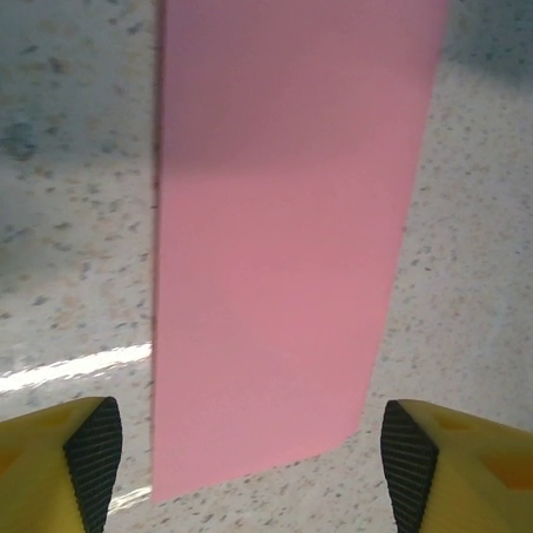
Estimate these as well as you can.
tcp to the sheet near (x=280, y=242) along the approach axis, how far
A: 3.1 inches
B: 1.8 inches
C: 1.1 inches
A
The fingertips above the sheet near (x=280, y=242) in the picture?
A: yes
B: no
B
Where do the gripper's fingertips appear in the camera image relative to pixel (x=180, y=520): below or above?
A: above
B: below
A
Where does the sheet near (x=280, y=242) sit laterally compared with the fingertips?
Right: 0.4 inches
